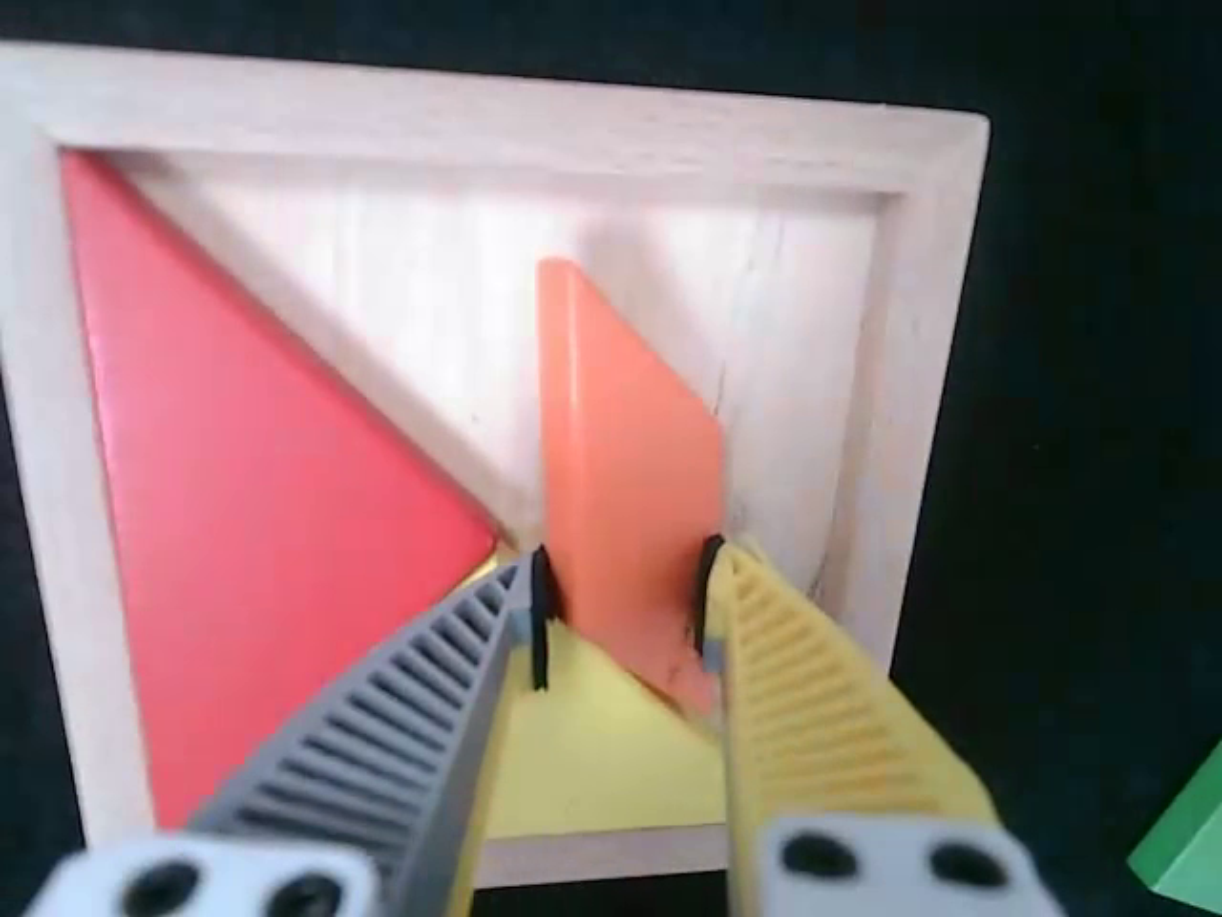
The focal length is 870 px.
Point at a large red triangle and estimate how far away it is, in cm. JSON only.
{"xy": [231, 518], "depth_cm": 11.9}
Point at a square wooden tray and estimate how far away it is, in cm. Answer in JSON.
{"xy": [480, 115], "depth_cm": 11.0}
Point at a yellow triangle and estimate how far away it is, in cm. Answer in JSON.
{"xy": [594, 747], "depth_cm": 13.9}
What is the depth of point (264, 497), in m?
0.12
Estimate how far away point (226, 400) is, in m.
0.11
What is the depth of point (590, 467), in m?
0.12
